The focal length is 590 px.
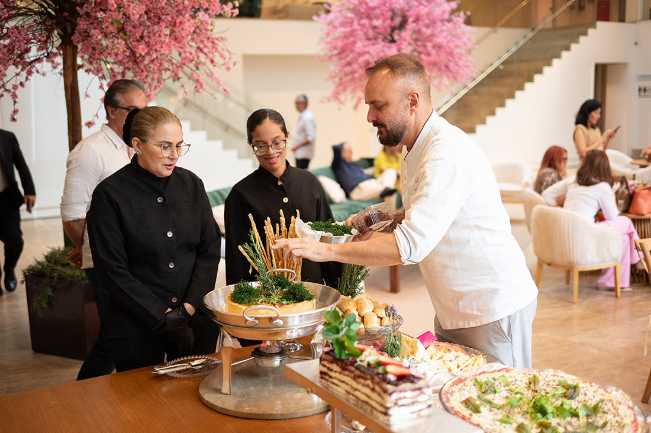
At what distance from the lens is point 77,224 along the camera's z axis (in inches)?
120

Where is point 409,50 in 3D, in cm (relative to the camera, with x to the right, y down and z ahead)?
(100, -196, 693)

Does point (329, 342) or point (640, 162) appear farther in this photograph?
point (640, 162)

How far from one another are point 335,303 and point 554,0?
12.0 metres

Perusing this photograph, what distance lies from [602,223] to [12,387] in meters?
4.88

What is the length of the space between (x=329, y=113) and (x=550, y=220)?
8880 mm

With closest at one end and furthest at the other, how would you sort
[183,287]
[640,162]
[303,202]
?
[183,287] → [303,202] → [640,162]

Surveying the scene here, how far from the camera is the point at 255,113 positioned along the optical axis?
245cm

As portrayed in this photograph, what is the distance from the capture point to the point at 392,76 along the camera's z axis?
5.94 feet

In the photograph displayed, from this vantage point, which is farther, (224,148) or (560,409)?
(224,148)

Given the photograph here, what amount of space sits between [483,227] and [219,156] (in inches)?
328

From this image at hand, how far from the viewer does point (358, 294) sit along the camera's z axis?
83.1 inches

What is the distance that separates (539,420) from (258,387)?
0.82 m

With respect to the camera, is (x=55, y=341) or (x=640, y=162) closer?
(x=55, y=341)

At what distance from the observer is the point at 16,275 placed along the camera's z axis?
646cm

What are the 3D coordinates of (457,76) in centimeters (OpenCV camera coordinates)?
(168, -178, 744)

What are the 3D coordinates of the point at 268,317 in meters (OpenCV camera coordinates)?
(-0.15, 0.26, 1.53)

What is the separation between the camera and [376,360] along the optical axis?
1.20 meters

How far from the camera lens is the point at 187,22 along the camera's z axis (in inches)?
137

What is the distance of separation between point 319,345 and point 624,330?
364cm

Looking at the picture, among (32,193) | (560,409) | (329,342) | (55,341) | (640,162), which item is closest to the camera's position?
(560,409)

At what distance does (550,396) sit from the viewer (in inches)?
55.4

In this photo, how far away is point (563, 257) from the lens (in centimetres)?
513
